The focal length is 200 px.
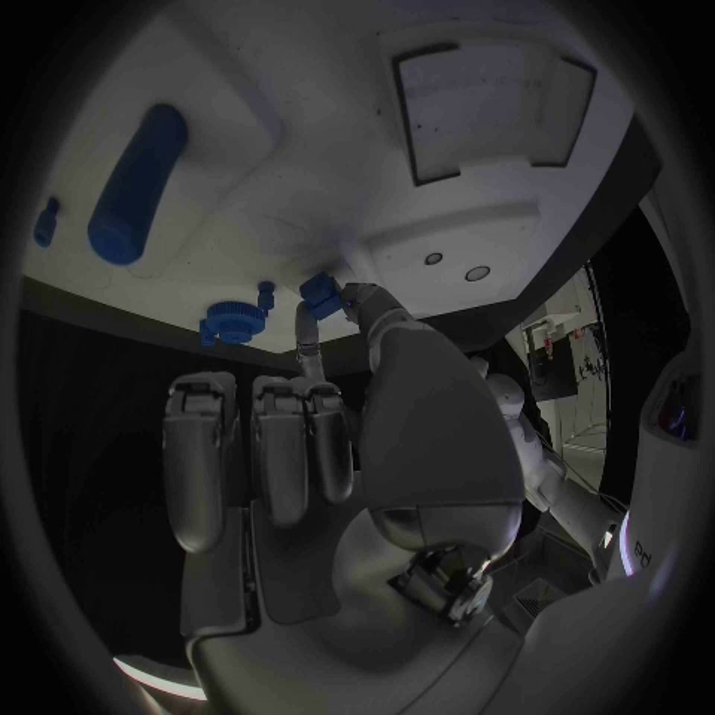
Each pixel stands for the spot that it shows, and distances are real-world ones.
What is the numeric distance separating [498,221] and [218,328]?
0.24 metres

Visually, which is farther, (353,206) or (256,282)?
(256,282)

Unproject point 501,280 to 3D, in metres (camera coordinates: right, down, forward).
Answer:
(0.146, -0.060, 0.159)

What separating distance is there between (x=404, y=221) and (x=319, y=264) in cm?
6.3

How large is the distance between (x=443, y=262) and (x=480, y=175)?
63 millimetres

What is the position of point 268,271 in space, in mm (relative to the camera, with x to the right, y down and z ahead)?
(-61, -50, 134)

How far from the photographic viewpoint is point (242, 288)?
5.74 inches

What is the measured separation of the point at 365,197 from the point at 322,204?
0.02 meters

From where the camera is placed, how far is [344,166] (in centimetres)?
7.2

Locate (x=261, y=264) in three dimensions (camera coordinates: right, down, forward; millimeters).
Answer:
(-64, -52, 125)

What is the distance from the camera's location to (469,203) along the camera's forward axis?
9.0 cm

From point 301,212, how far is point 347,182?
2.8cm

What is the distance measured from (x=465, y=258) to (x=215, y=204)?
0.508ft

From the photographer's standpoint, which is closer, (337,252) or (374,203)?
(374,203)

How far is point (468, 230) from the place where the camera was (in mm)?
100

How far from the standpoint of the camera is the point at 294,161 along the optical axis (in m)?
0.07

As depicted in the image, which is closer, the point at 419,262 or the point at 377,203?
the point at 377,203

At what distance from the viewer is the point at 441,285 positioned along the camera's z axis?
0.17 m

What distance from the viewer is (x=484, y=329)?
359mm

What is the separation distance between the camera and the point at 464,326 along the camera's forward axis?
1.069ft

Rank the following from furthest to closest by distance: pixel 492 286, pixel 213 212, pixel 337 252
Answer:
pixel 492 286, pixel 337 252, pixel 213 212

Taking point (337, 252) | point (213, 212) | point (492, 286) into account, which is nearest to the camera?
point (213, 212)

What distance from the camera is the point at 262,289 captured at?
0.478ft
